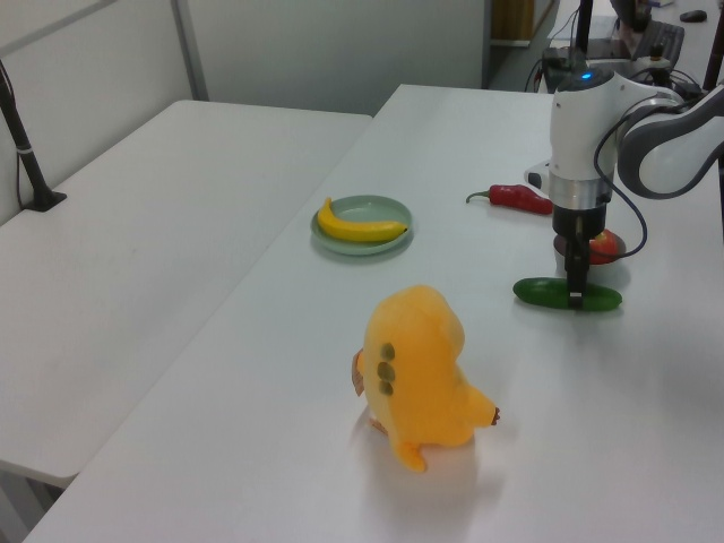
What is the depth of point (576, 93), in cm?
87.9
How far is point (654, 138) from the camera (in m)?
0.813
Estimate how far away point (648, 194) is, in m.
0.848
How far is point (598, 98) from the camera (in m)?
0.874
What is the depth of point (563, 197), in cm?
96.5
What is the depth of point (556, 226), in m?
1.018
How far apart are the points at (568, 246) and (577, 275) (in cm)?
5.8
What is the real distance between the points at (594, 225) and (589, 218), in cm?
1.6
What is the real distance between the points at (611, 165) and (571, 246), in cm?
13.3
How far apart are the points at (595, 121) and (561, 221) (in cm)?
16.4
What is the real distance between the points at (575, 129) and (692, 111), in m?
0.144
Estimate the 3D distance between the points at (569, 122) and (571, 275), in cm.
22.6
